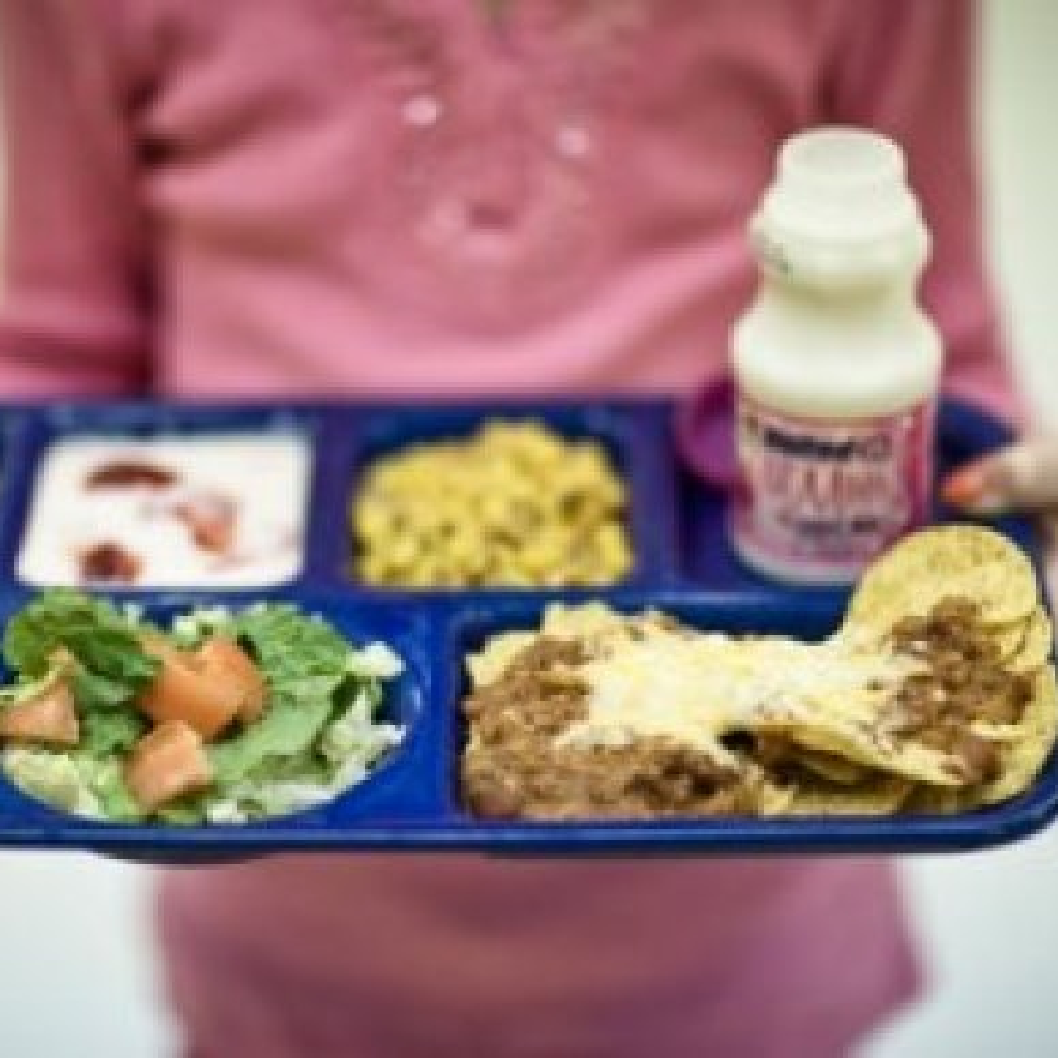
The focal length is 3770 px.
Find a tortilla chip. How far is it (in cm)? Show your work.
Position in the image: (944, 579)
Edges: (854, 593), (1034, 568)
Apparent span = √((1034 − 854)² + (593 − 568)²) = 182 px
Actual span ≈ 5.2 cm
Depth = focal length × actual span ÷ apparent span = 3770 × 5.2 ÷ 182 = 107.7 cm
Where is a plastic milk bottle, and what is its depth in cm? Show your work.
Position in the image: (835, 364)
Edges: (819, 582), (846, 129)
Apparent span = √((846 − 819)² + (582 − 129)²) = 454 px
Actual span ≈ 12.9 cm
Depth = focal length × actual span ÷ apparent span = 3770 × 12.9 ÷ 454 = 107.1 cm
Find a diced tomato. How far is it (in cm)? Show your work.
Position in the image: (200, 688)
Edges: (151, 683), (263, 693)
Apparent span = √((263 − 151)² + (693 − 683)²) = 112 px
Actual span ≈ 3.2 cm
Depth = focal length × actual span ÷ apparent span = 3770 × 3.2 ÷ 112 = 107.7 cm
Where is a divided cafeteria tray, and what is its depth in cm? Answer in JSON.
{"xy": [328, 587], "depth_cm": 114.7}
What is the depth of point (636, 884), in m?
1.274
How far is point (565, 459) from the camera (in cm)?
120.0
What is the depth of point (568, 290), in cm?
120.7
